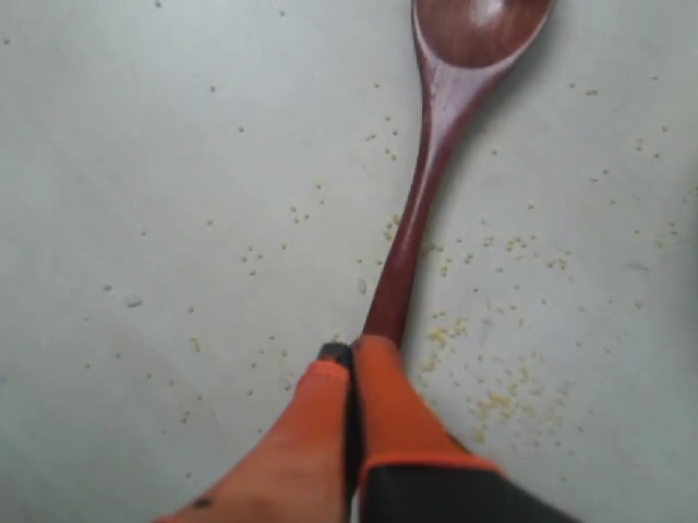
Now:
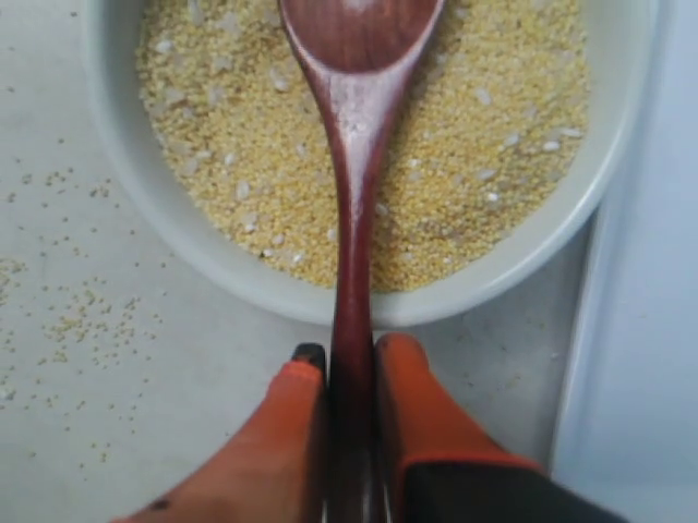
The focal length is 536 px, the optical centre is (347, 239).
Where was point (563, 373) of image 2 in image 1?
out of view
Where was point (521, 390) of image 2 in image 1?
out of view
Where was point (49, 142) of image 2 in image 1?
[520, 207]
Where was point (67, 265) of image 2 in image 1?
[507, 335]
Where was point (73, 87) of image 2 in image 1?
[556, 156]
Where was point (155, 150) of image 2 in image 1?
out of view
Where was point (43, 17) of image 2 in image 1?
[542, 88]
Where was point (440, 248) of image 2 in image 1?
out of view
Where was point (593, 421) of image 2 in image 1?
out of view
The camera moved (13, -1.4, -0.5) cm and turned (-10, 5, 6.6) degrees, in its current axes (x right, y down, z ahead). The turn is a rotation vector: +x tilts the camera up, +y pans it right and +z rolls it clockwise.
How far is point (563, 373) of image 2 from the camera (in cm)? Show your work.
In image 1: out of view, so can't triangulate
Depth by eye: about 20.4 cm
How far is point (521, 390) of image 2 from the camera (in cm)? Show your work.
In image 1: out of view, so can't triangulate
Depth by eye: about 20.5 cm
